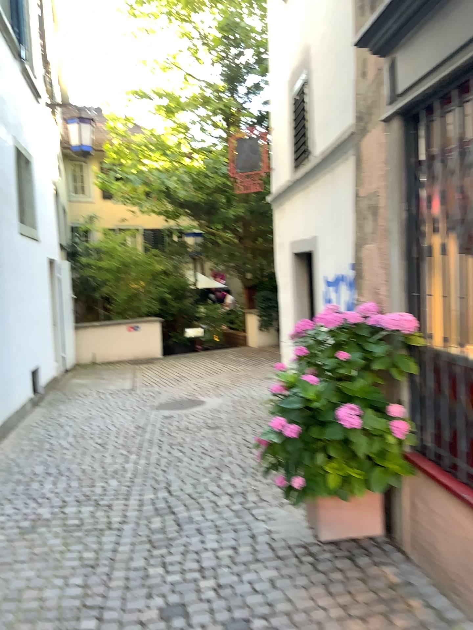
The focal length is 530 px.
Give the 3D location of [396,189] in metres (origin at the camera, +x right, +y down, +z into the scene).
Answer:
(0.82, -0.61, 2.69)

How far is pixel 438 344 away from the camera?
259 centimetres

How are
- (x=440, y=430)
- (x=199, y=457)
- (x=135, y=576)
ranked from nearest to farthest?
(x=440, y=430) < (x=135, y=576) < (x=199, y=457)

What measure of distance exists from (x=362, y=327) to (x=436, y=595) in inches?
50.4

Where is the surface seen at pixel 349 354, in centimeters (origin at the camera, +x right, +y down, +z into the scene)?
(60, 24, 277)

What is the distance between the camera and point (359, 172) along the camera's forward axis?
11.3 ft

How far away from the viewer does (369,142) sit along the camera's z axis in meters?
3.23

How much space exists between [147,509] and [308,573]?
4.58ft

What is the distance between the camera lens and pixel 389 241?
2779 mm

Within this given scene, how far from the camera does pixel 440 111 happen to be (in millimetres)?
2365

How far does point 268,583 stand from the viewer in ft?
8.52

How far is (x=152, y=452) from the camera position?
16.4ft

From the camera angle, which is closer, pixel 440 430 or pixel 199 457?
pixel 440 430

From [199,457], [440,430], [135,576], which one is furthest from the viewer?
[199,457]

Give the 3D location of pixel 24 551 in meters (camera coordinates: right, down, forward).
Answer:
(-1.23, 1.42, 3.07)

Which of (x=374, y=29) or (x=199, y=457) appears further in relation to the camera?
(x=199, y=457)

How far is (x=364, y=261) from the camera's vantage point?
343 cm

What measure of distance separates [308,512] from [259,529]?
1.41 ft

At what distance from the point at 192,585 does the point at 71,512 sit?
1369mm

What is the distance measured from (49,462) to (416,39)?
172 inches

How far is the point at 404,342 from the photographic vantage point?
2.58 metres

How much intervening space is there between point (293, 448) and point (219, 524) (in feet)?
2.97
